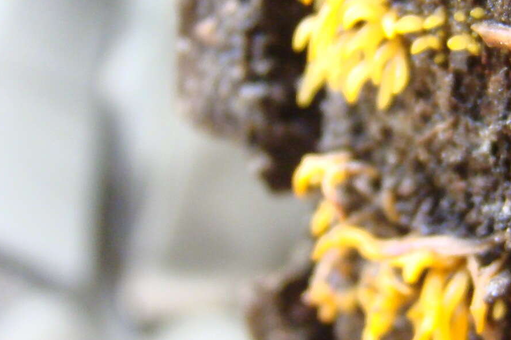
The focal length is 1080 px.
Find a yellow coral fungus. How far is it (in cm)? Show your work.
Location: (405, 287)
Edges: (312, 256), (483, 320)
Span in pixels = sqrt((483 - 312)**2 + (320 - 256)**2) = 183 px
Real span ~ 1.8 cm
Distance = focal length * real span / span in pixels = 1080 * 1.8 / 183 = 10.6 cm
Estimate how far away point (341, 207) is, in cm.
11.5
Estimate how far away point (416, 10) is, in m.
0.102
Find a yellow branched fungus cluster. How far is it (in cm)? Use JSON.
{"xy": [440, 283], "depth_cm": 10.3}
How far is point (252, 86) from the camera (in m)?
0.125
